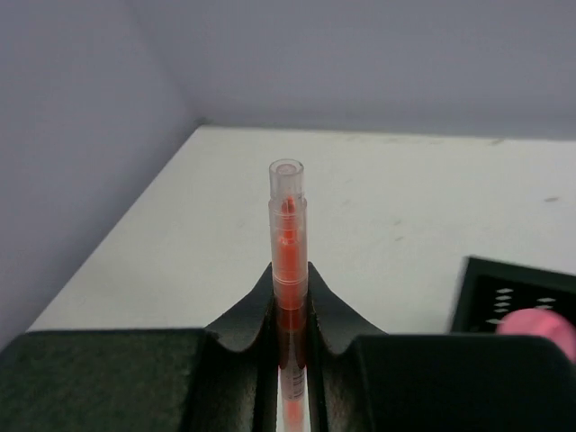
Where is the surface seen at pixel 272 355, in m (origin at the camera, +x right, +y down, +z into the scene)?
(-0.007, 0.038, 0.101)

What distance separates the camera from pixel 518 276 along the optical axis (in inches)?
10.46

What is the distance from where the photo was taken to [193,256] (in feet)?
1.95

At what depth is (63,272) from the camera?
2.313ft

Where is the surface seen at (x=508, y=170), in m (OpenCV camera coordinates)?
(0.296, -0.071, 0.488)

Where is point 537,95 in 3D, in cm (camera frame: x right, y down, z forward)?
(33.7, -17.5, 48.6)

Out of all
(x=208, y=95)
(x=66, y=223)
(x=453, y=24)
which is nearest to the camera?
(x=453, y=24)

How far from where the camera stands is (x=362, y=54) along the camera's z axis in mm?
550

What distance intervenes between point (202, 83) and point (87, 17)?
0.24 metres

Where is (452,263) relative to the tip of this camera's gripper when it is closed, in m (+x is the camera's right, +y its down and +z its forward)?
(0.193, 0.033, 0.281)

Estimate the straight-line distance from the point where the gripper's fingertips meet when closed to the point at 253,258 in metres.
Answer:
0.41

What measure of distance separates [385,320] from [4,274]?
2.160 feet

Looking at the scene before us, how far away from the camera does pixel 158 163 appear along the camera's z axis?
2.814ft

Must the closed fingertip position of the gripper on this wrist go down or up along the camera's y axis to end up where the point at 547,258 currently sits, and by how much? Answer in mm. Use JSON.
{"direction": "down", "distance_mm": 24}

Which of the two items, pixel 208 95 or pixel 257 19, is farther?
pixel 208 95

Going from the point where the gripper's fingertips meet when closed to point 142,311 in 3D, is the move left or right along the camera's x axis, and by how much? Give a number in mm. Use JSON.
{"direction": "left", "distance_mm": 239}

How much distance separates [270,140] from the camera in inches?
29.01

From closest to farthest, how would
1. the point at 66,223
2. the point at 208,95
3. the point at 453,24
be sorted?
the point at 453,24 → the point at 66,223 → the point at 208,95

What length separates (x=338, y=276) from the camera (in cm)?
47.5

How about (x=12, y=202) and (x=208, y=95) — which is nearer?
(x=12, y=202)

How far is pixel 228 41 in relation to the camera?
646 millimetres

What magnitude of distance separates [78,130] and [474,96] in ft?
2.35

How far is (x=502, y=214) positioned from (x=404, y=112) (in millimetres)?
246

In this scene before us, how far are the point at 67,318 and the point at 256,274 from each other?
1.166ft

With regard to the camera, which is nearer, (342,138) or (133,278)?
(133,278)

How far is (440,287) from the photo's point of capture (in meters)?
0.42

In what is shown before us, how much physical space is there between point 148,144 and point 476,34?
693 mm
